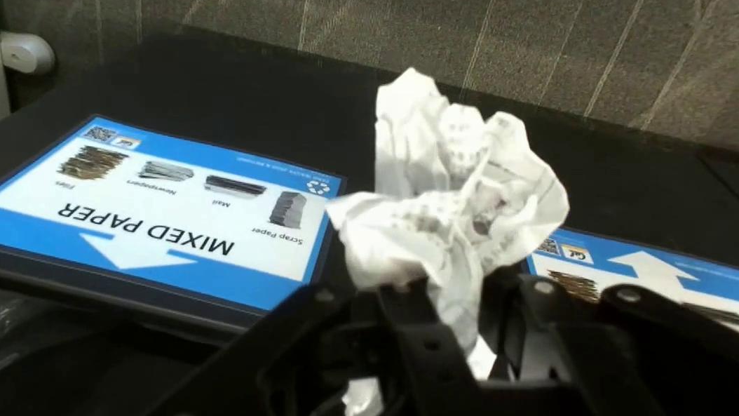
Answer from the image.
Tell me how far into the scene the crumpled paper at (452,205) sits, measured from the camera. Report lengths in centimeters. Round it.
14 centimeters.
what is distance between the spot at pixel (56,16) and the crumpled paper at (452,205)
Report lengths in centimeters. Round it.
107 centimeters.
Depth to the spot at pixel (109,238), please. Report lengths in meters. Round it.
0.41 meters.
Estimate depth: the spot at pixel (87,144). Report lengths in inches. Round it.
20 inches.
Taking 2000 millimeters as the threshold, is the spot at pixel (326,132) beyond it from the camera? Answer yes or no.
No.
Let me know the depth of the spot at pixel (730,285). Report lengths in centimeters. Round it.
55 centimeters.
